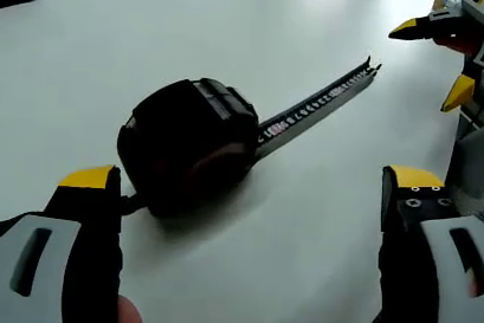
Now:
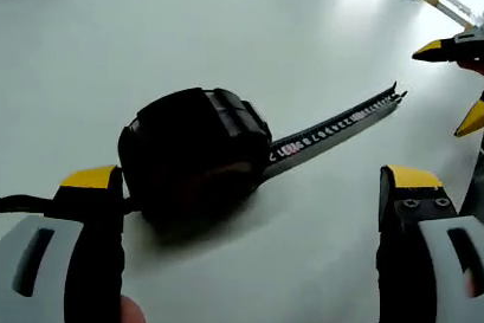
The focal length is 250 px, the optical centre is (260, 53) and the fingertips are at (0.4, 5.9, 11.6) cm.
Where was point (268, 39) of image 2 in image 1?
[241, 27]
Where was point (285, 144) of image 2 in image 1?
[271, 125]
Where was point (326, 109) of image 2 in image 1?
[304, 87]
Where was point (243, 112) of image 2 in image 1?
[230, 97]
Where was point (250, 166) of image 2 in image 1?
[243, 146]
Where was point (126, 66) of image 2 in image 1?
[107, 70]
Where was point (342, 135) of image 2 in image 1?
[323, 111]
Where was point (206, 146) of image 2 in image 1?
[200, 132]
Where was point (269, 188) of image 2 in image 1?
[261, 169]
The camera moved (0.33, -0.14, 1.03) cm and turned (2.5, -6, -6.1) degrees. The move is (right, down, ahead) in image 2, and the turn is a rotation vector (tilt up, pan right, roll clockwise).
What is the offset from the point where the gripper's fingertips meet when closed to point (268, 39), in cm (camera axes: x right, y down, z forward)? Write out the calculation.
In image 1: (241, 27)
Lens distortion: small
Without the rotation = (241, 27) rotated by (-2.5, 6, 6.1) degrees = (269, 38)
Shift in x = 269 - 268 = 1 px, too small to triangulate
Estimated depth: about 36.9 cm
Right of the camera = (x - centre x) * depth / focal length = (268 - 260) * 36.9 / 250 = 1.2 cm
Down from the camera = (y - centre y) * depth / focal length = (39 - 53) * 36.9 / 250 = -2.1 cm
From the fingertips = (right, down, depth) - fingertips = (1.2, -2.1, 36.9) - (0.4, 5.9, 11.6) = (0.8, -8.0, 25.3) cm
If I closed now, would that point be between the fingertips? no
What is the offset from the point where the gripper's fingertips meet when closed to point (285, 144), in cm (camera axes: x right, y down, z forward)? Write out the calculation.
In image 1: (271, 125)
Lens distortion: small
Without the rotation = (271, 125) rotated by (-2.5, 6, 6.1) degrees = (289, 140)
Shift in x = 289 - 285 = 4 px, too small to triangulate
Estimated depth: about 20.3 cm
Right of the camera: about 2.1 cm
Down from the camera: about 7.8 cm
From the fingertips = (right, down, depth) - fingertips = (2.1, 7.8, 20.3) - (0.4, 5.9, 11.6) = (1.7, 1.9, 8.7) cm
If I closed now, would that point be between the fingertips? no
